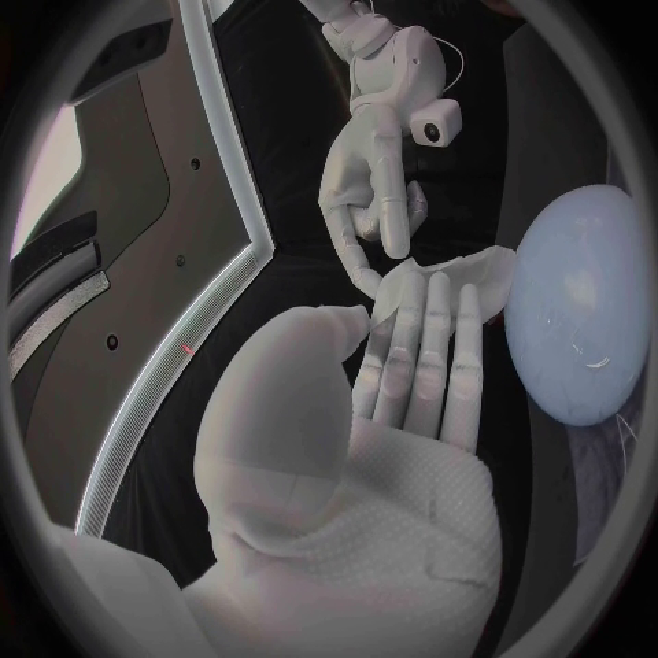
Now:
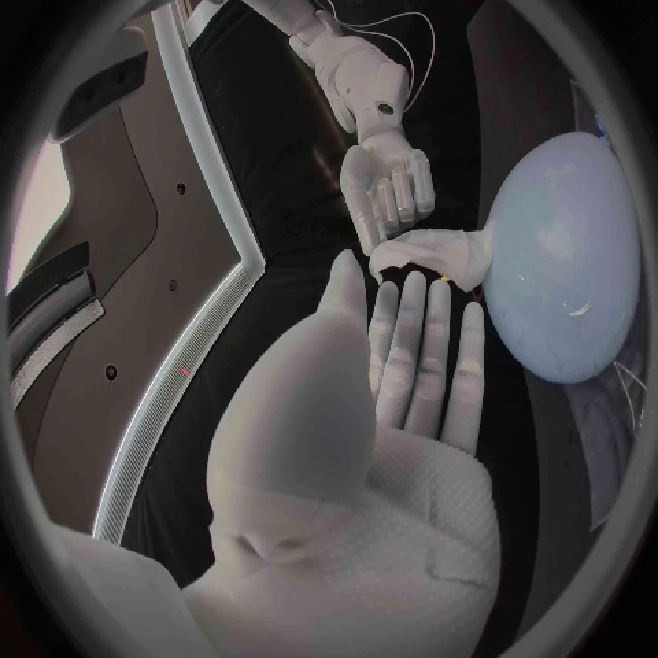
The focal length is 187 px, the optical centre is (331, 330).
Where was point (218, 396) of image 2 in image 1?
[218, 377]
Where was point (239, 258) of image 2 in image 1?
[249, 240]
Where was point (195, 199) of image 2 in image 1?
[209, 176]
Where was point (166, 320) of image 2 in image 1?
[171, 294]
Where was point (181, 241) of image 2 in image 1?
[192, 217]
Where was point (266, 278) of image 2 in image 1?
[274, 264]
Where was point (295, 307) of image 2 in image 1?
[302, 297]
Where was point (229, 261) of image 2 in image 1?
[239, 242]
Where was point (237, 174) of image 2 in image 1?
[253, 156]
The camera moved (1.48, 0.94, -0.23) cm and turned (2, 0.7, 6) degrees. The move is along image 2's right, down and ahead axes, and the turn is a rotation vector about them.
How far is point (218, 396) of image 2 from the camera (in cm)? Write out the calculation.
Match in image 1: (218, 377)
Lens distortion: too large to triangulate
Depth by eye ≈ 89.1 cm
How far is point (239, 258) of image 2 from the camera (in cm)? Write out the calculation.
Match in image 1: (249, 240)
Lens distortion: too large to triangulate
Depth by eye ≈ 138.8 cm
